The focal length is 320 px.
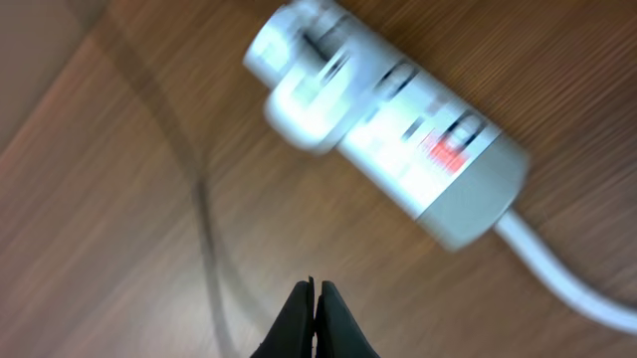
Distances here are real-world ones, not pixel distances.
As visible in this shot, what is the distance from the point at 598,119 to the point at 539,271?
0.320 feet

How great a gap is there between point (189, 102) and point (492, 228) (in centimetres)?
26.2

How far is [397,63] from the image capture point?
221 mm

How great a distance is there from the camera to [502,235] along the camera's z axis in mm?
203

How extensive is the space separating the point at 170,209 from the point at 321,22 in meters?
0.202

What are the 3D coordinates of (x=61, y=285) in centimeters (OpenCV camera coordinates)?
(-25.9, 11.0, 32.6)

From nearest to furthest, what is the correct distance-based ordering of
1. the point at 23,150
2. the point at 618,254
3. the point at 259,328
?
the point at 618,254, the point at 259,328, the point at 23,150

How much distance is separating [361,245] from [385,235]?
0.061ft

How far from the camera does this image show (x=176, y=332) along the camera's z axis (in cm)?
27.6

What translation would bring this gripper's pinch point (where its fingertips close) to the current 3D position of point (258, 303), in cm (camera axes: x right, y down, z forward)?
(-4.5, 6.4, 15.9)

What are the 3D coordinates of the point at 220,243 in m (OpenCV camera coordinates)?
(-0.079, 0.054, 0.269)

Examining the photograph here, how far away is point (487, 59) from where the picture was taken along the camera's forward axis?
21.3 cm

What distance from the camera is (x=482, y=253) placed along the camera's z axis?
20.6cm

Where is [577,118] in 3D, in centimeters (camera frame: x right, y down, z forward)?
(16.0, -3.6, 19.5)

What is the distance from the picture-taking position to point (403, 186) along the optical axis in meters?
0.202

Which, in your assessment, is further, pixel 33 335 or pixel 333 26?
pixel 33 335

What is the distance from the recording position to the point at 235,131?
0.273 meters

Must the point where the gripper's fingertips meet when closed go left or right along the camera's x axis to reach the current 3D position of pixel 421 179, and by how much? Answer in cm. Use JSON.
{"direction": "right", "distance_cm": 6.5}

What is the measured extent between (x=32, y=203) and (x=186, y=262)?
0.215 m

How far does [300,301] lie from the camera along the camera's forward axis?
0.077 metres

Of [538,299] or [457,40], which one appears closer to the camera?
[538,299]

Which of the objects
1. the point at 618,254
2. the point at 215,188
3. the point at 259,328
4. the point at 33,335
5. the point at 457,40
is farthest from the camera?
the point at 33,335

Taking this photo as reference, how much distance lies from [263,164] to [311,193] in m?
0.047

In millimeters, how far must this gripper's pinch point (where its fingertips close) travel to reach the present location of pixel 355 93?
128

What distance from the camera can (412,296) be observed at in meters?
0.218

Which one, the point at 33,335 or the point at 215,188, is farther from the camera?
the point at 33,335

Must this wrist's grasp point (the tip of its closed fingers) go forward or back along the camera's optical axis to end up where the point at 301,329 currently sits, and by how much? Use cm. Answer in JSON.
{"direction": "back", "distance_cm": 3.0}
